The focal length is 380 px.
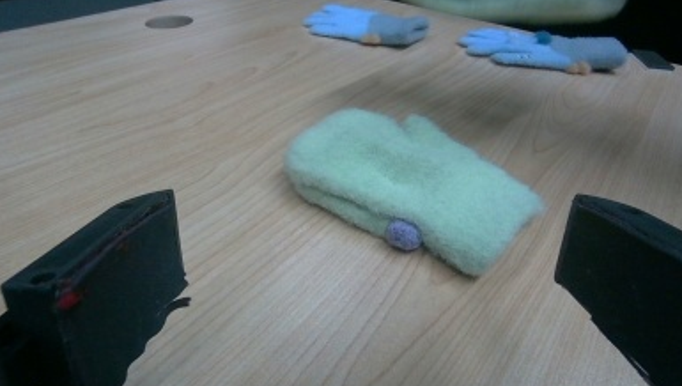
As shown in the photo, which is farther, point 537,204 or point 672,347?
point 537,204

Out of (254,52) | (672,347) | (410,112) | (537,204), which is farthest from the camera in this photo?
(254,52)

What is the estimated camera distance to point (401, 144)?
185mm

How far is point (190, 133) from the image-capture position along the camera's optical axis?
236 millimetres

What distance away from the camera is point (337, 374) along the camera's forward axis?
0.125 meters

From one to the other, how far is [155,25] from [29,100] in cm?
17.7

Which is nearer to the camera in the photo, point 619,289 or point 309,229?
point 619,289

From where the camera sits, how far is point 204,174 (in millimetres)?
205

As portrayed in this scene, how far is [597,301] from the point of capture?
8.2 centimetres

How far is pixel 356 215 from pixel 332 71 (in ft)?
0.598

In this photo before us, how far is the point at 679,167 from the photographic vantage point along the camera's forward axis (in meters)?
0.231

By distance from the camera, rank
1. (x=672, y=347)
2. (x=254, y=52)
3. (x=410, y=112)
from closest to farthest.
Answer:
(x=672, y=347) → (x=410, y=112) → (x=254, y=52)

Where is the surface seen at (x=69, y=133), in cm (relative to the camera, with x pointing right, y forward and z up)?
(-16.7, 23.0, 3.7)

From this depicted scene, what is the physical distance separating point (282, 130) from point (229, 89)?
0.241 ft

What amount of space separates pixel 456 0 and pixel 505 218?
115 millimetres

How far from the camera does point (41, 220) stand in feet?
0.566

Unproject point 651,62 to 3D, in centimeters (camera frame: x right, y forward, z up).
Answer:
(28.7, 36.0, 12.1)

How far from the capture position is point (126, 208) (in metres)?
0.076

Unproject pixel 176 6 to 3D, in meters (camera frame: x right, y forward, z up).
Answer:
(-0.198, 0.453, 0.225)

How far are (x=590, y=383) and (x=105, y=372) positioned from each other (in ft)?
0.468

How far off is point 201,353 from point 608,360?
0.141 m

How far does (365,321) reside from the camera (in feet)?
0.463

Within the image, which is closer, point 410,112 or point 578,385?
point 578,385
